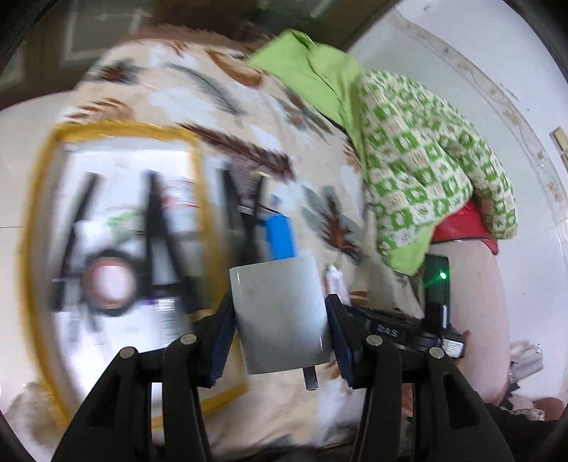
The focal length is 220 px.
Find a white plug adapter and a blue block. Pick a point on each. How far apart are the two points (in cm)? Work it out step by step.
White plug adapter: at (280, 313), depth ~ 10.5 cm
Blue block: at (280, 235), depth ~ 26.3 cm
Difference across the image ~ 4.2 cm
Depth difference = 26.3 - 10.5 = 15.8 cm
Distance = sqrt(difference across the image**2 + depth difference**2) = sqrt(4.2**2 + 15.8**2) = 16.3 cm
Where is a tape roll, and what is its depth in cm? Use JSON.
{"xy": [107, 281], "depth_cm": 14.9}
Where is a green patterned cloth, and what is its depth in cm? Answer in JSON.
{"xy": [426, 171], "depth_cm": 33.5}
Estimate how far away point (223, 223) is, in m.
0.250
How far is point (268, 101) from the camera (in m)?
0.377
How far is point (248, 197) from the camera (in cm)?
27.0
